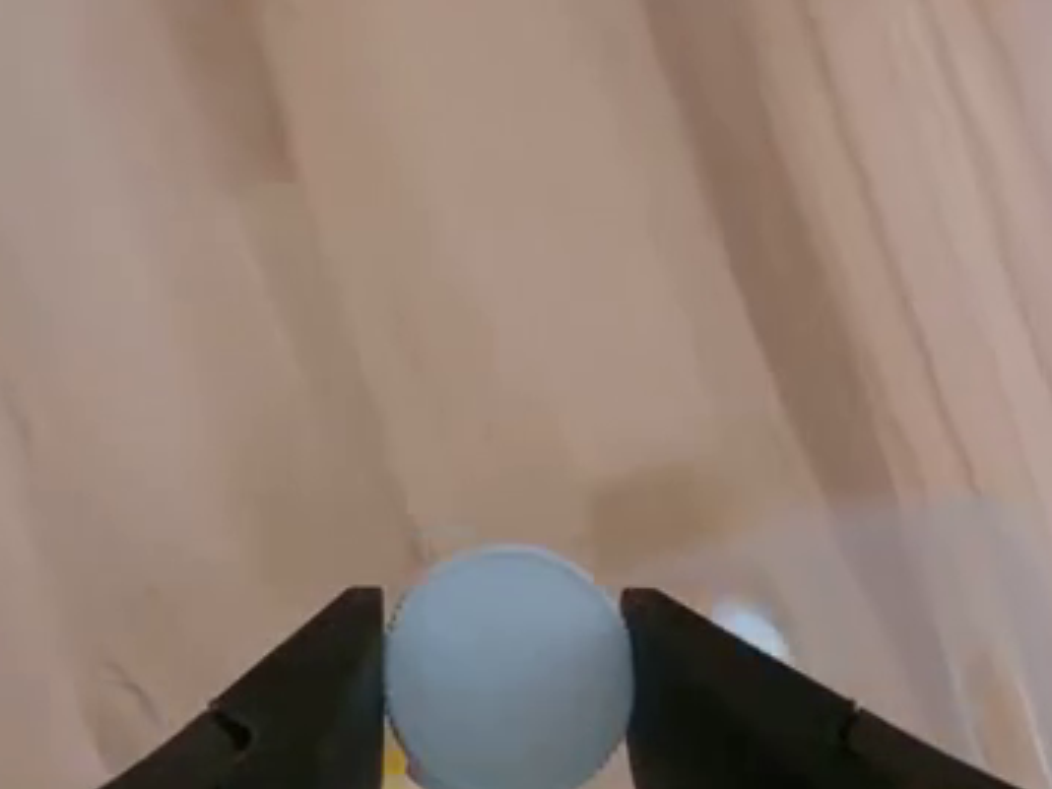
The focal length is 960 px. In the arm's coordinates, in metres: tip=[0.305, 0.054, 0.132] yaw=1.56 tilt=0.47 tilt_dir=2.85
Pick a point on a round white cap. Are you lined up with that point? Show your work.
Round white cap: pixel (509, 645)
Spot straight below the gripper: (521, 623)
Error right in the image ≈ -0.006 m
Error up in the image ≈ 0.000 m
Image right, in the arm's axes = (cos(yaw), sin(yaw)) = (cos(1.56), sin(1.56)) = (0.011, 1.000)
Image up, in the arm's axes = (-sin(yaw), cos(yaw)) = (-1.000, 0.011)
Move = error right × image right + error up × image up = -0.006 × (0.011, 1.000) + 0.000 × (-1.000, 0.011) = (0.000, -0.006) m
New position = tip + move = (0.305, 0.054) + (0.000, -0.006) = (0.305, 0.048) m
Distance to move = √(0.000² + (-0.006)²) = 0.006 m
Lined up (within 0.02 m)? 0.006 < 0.02, so yes
